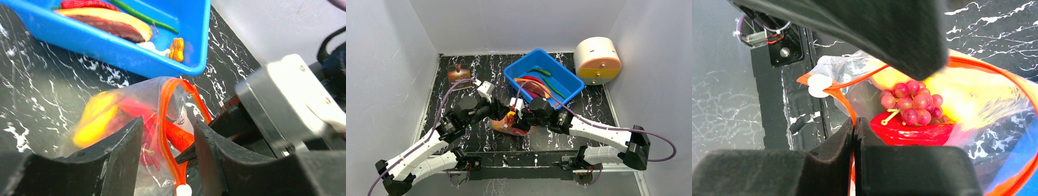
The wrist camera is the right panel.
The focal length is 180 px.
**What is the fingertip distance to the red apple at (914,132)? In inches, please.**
3.1

